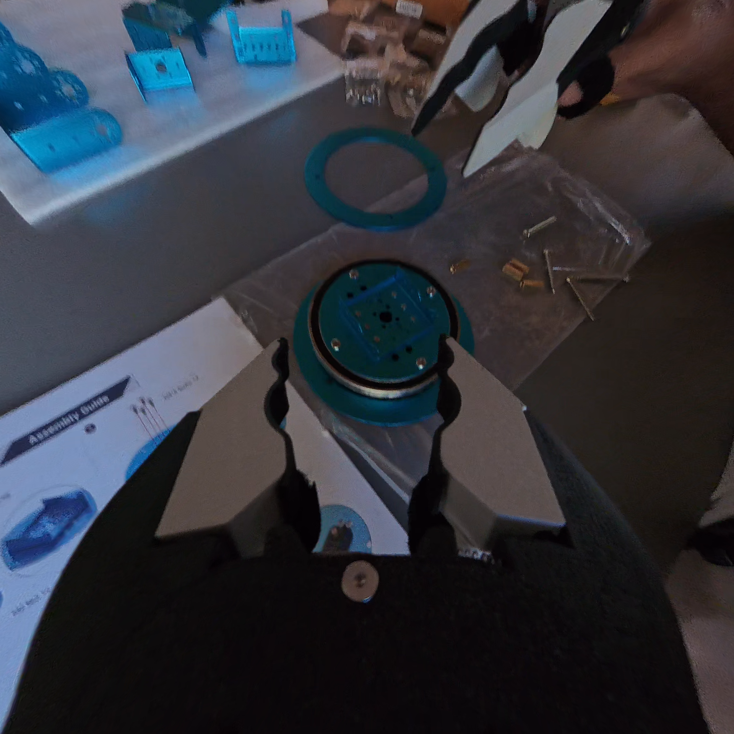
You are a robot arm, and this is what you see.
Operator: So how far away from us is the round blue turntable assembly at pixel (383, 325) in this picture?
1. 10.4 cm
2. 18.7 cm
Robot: 2. 18.7 cm
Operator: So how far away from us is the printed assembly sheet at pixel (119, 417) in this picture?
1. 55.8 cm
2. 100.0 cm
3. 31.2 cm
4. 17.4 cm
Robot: 4. 17.4 cm
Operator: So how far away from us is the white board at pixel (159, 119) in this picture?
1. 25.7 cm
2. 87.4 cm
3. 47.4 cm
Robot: 1. 25.7 cm
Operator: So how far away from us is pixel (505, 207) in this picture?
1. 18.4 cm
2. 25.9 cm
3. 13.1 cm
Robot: 2. 25.9 cm
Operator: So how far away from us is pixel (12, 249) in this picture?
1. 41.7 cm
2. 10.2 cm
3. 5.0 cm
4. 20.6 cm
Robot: 4. 20.6 cm
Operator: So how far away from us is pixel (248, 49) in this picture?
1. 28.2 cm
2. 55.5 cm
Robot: 1. 28.2 cm
